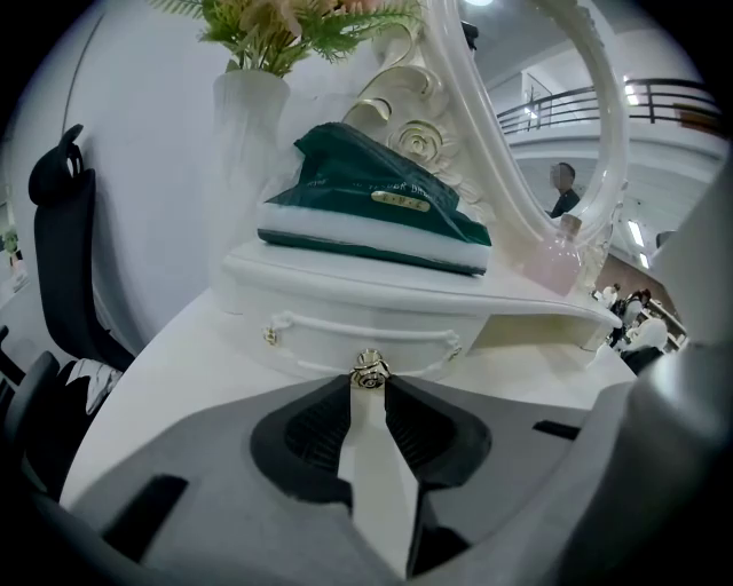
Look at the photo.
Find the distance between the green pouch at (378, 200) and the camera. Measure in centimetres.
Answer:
8.6 cm
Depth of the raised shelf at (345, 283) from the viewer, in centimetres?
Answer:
8.3 cm
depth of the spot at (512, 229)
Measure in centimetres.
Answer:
19.5 cm
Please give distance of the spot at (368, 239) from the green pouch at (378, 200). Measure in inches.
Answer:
0.9 in
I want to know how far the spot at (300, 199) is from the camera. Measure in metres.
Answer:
0.087 m
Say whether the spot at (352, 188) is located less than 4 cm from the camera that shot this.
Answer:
no
